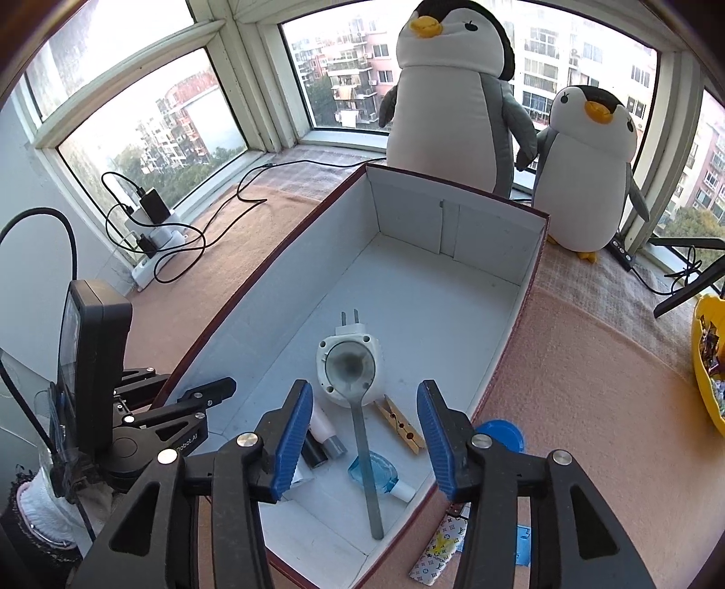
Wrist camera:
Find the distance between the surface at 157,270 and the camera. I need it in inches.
15.9 inches.
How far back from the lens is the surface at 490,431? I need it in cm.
19.8 centimetres.
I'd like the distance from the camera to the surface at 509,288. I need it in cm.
27.5 centimetres.
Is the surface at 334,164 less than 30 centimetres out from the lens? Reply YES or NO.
NO.
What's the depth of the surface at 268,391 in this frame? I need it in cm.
26.2 centimetres.
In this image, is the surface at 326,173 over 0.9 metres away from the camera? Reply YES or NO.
NO.
